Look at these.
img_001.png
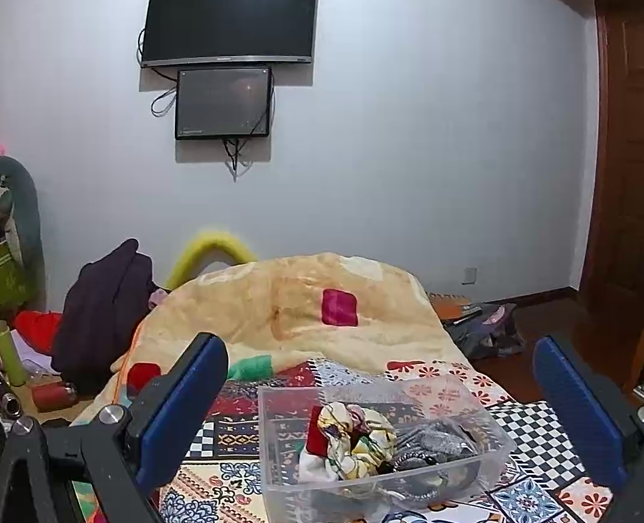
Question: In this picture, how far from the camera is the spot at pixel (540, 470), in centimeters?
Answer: About 34.6 centimetres

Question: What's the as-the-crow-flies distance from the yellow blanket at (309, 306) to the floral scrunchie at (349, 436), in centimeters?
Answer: About 50.8 centimetres

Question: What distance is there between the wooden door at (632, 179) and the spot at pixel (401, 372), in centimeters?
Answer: About 185.3 centimetres

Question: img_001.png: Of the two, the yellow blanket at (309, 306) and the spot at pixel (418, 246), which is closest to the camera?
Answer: The yellow blanket at (309, 306)

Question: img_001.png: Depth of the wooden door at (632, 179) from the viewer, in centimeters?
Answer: About 147.8 centimetres

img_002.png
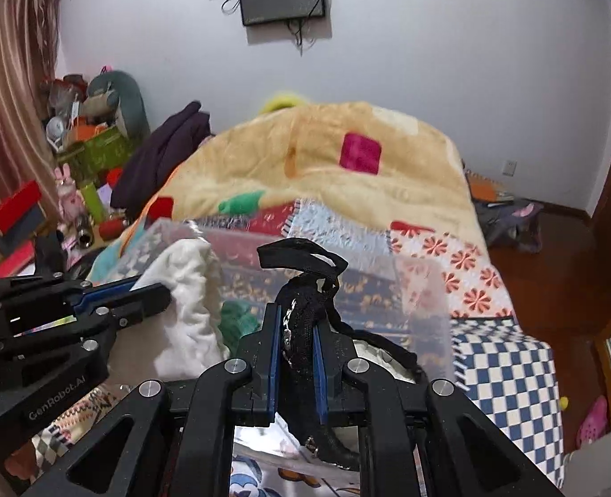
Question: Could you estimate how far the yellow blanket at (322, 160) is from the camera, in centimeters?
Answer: About 55.5 centimetres

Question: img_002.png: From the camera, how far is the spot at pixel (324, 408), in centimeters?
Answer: About 6.3 centimetres

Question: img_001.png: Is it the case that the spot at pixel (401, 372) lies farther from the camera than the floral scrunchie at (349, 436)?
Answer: Yes

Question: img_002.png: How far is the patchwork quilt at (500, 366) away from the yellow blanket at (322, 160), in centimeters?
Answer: About 48.8 centimetres

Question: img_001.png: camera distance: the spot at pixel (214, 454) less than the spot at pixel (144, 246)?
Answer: Yes

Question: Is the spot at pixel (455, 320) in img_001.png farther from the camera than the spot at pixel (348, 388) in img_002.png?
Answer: Yes

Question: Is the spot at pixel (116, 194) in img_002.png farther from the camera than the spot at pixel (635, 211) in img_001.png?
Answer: No

